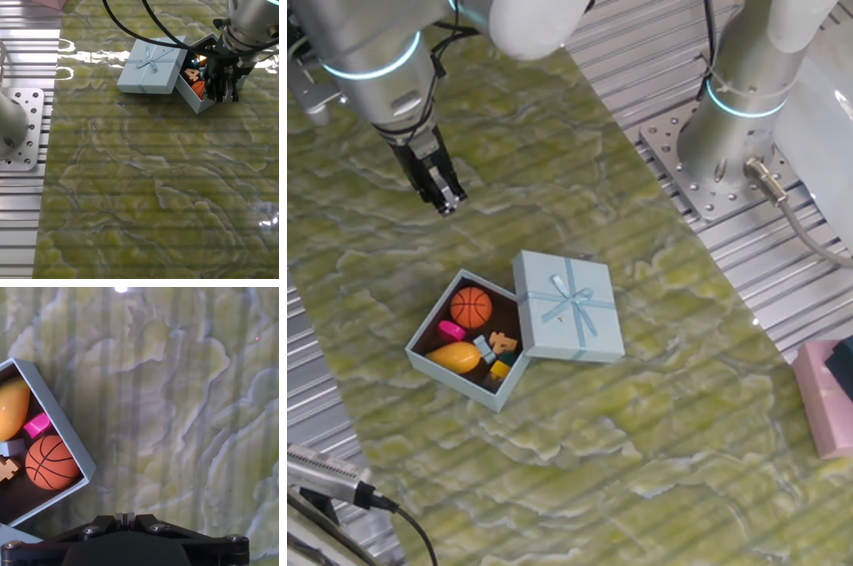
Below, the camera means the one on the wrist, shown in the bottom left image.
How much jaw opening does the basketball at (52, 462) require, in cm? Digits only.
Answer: 5.0
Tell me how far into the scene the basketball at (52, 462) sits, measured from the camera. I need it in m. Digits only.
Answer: 0.363
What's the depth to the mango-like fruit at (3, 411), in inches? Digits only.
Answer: 15.1
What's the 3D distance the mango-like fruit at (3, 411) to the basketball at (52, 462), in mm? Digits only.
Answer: 81
